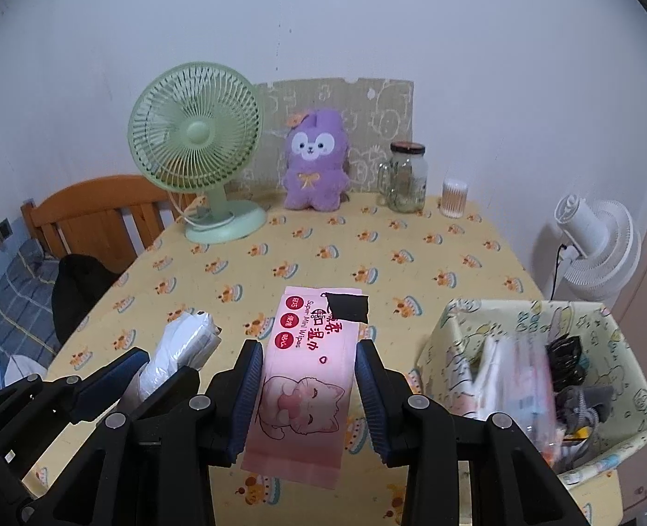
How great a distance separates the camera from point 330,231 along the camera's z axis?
0.516 metres

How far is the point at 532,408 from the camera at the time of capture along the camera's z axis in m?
0.136

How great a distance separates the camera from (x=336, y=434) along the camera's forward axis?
0.094m

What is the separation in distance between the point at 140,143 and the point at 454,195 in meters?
0.582

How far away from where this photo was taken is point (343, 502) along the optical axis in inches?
6.34

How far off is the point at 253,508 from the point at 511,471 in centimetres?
20.3

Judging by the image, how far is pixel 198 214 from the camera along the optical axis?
1.807ft

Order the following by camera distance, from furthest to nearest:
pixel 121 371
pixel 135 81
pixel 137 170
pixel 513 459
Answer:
pixel 137 170 → pixel 135 81 → pixel 121 371 → pixel 513 459

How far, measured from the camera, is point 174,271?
0.433 metres

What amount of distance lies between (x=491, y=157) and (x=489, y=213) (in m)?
0.157

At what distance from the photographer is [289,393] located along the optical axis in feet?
0.348

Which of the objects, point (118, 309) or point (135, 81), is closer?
point (118, 309)

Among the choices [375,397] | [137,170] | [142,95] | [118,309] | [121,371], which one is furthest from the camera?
[137,170]

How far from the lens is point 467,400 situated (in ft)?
0.442

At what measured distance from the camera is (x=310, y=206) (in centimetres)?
60.3

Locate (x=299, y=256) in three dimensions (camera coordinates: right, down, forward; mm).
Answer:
(-37, -10, 450)

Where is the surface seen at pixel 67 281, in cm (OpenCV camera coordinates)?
(-75.6, 4.5, 59.3)

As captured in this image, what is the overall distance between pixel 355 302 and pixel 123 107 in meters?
0.842

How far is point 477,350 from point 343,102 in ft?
1.859

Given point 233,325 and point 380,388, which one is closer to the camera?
point 380,388

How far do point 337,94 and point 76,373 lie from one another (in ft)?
2.293

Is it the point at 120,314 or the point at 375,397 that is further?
the point at 120,314

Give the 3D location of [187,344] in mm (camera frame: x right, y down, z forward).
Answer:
(-65, 38, 122)
